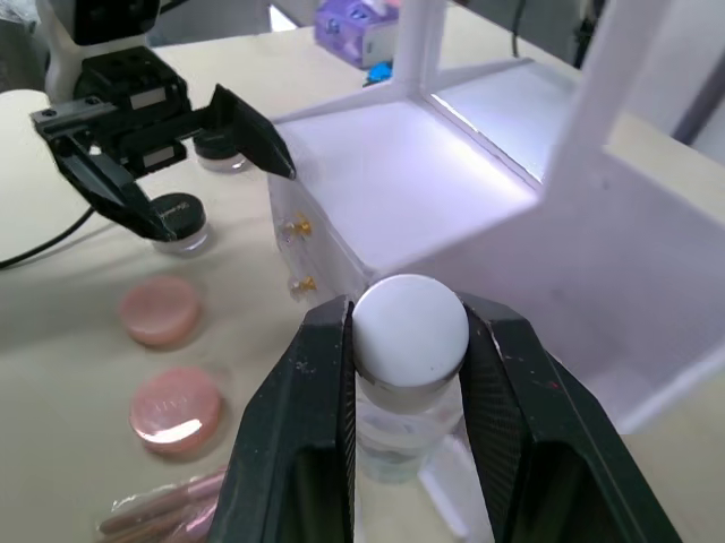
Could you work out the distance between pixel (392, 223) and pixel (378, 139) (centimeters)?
8.8cm.

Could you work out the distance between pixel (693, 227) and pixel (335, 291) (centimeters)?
21.0cm.

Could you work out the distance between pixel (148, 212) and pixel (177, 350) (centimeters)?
14.0cm.

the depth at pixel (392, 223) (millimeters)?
251mm.

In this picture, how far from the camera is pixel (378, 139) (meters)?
0.310m.

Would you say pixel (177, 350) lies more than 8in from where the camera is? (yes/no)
Yes.

